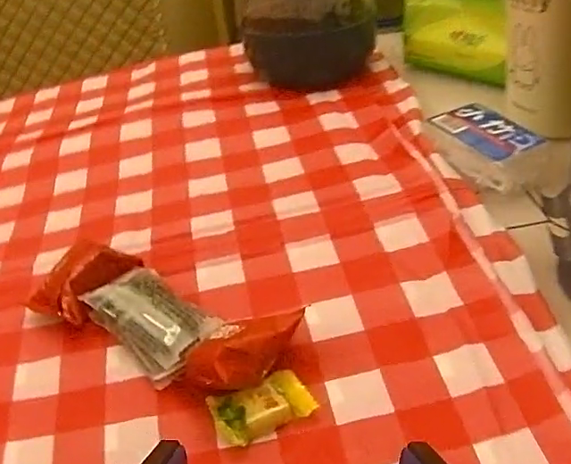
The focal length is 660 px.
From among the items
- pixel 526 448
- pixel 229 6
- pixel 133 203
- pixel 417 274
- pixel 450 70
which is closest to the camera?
pixel 526 448

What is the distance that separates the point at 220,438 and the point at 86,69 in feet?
3.624

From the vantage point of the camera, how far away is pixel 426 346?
1.071 ft

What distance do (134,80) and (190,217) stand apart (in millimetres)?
297

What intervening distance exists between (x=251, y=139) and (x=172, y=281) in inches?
6.94

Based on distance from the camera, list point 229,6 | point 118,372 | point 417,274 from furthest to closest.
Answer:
point 229,6, point 417,274, point 118,372

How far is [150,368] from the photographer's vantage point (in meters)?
0.324

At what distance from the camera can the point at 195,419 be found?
308 mm

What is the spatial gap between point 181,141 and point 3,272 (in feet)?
0.617

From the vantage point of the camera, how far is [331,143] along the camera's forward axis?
50.5 cm

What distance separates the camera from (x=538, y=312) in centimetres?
33.1

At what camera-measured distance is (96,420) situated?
1.030ft

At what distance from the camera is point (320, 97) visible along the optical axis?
580 mm

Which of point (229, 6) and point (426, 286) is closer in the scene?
point (426, 286)

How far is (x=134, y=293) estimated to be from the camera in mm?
359

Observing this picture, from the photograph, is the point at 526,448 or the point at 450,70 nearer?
the point at 526,448

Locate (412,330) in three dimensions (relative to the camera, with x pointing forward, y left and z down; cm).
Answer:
(33.7, -6.5, 5.0)

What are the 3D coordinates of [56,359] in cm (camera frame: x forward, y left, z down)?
(35.4, 12.9, 6.9)

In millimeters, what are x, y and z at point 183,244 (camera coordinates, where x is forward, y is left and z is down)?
(424, 65, 7)

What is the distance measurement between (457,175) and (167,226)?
0.196 metres

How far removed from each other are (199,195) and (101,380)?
0.571 ft

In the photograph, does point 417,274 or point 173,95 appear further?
point 173,95

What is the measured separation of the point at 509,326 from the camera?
0.327 meters
